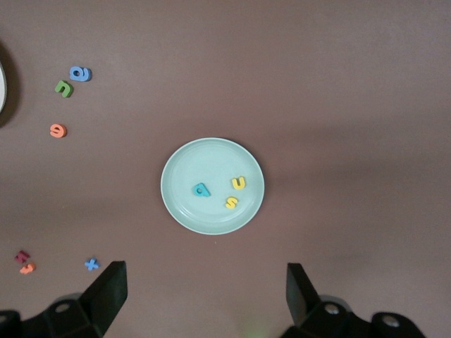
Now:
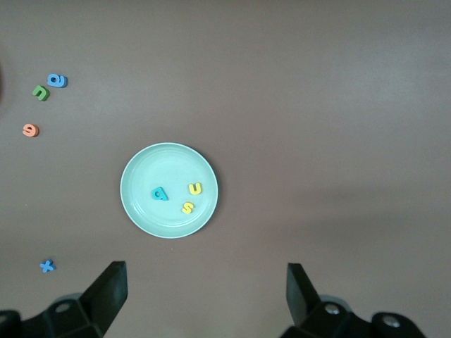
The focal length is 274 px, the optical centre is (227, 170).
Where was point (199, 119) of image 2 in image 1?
[240, 109]
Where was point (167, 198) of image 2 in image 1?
[209, 194]
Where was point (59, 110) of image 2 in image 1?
[86, 107]
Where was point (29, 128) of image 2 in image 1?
[57, 128]
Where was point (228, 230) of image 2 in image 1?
[273, 222]
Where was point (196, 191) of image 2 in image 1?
[239, 186]
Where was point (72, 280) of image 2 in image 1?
hidden
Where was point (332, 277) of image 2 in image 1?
[379, 262]
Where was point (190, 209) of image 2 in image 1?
[234, 204]
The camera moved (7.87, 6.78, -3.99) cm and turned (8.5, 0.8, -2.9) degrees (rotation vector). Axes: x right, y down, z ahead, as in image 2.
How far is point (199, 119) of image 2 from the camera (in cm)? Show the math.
Match in image 1: (240, 109)
Lens distortion: small
Corrected for the turn = (240, 109) rotated by (-8.5, -0.8, 2.9) degrees = (238, 151)
Parallax in x = 238 - 199 = 39 px
Pixels from centre = 238 - 227 = 11 px
Depth = (focal length × move right - pixels from centre × move ahead) / parallax = (274 × 7.87 - 11 × (-3.99)) / 39 = (2156.38 - (-43.89)) / 39 = 2200.27 / 39 = 56.4 cm
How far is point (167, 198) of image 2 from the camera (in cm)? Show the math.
Match in image 1: (209, 194)
Lens distortion: small
Corrected for the turn = (209, 194) rotated by (-8.5, -0.8, 2.9) degrees = (202, 235)
Parallax in y = 235 - 198 = 37 px
Pixels from centre = 235 - 170 = 65 px
Depth = (focal length × move down - pixels from centre × move ahead) / parallax = (274 × 6.78 - 65 × (-3.99)) / 37 = (1857.72 - (-259.35)) / 37 = 2117.07 / 37 = 57.2 cm
